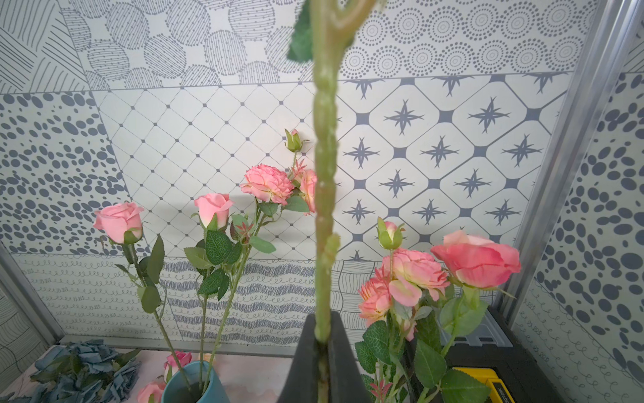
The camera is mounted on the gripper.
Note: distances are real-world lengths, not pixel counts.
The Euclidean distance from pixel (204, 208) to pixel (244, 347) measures 47 centimetres.
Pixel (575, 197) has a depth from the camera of 37 centimetres.
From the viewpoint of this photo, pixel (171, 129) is 42 centimetres away.
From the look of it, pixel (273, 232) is 48 centimetres from the camera.
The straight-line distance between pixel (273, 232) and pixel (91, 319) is 62 centimetres.
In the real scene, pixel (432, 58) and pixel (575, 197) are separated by 32 centimetres, point to point.
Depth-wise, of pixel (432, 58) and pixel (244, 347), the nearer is pixel (432, 58).
